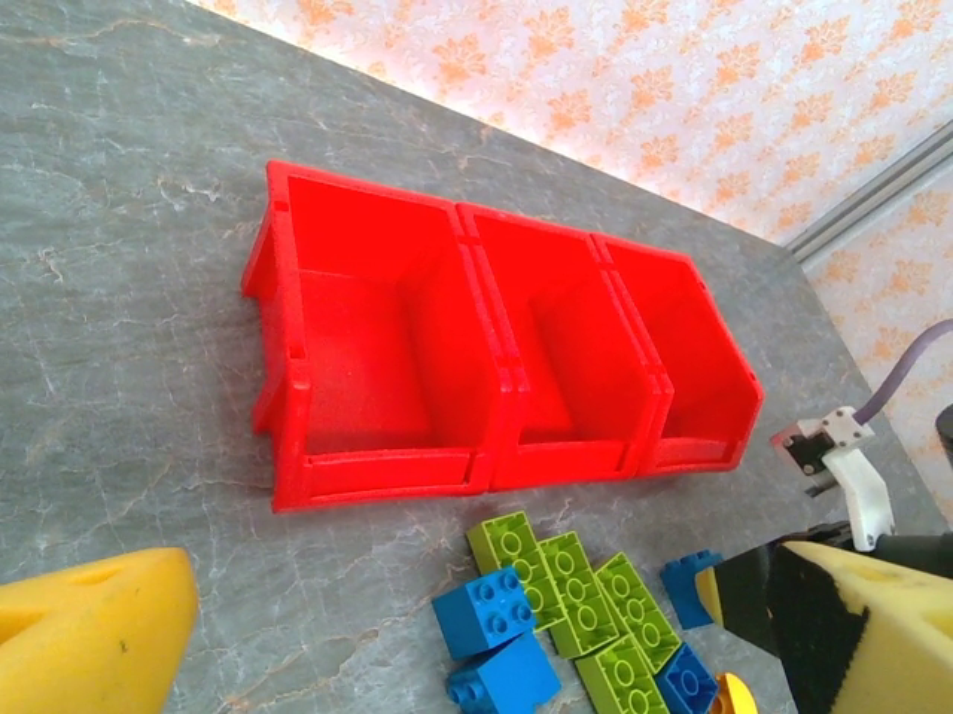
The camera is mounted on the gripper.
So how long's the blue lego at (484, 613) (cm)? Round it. That's around 5cm.
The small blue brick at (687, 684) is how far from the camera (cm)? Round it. The depth is 35cm.
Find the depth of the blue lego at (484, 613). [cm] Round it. Somewhere near 29cm.
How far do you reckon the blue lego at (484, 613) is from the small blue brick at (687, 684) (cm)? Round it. About 15cm.
